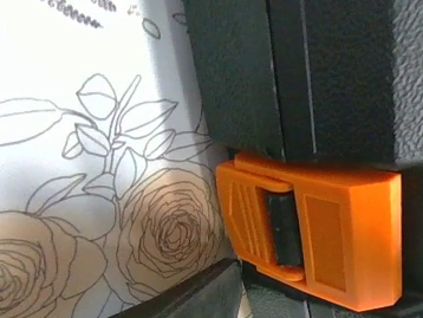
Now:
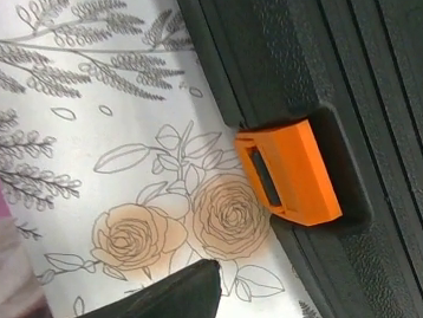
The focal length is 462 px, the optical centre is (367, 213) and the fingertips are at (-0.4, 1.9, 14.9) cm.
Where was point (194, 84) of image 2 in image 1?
[151, 14]
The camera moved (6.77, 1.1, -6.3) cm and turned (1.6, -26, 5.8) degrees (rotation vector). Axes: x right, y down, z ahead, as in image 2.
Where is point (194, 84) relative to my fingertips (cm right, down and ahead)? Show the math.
In image 1: (151, 14)
Lens distortion: small
Corrected for the turn = (151, 14) rotated by (-1.6, 26, -5.8) degrees = (359, 59)
Shift in x = 359 − 194 = 165 px
Pixels from centre = 359 − 367 = -8 px
Depth = (focal length × move right − pixels from centre × move ahead) ÷ shift = (462 × 6.77 − (-8) × (-6.3)) ÷ 165 = (3127.74 − 50.4) ÷ 165 = 3077.34 ÷ 165 = 18.7 cm
Right of the camera = (x − centre x) × depth ÷ focal length = (194 − 367) × 18.7 ÷ 462 = -7.0 cm
Down from the camera = (y − centre y) × depth ÷ focal length = (84 − 213) × 18.7 ÷ 462 = -5.2 cm
From the fingertips = (right, down, depth) − fingertips = (-7.0, -5.2, 18.7) − (-0.4, 1.9, 14.9) = (-6.6, -7.1, 3.8) cm
If I closed now, would that point be between the fingertips? no
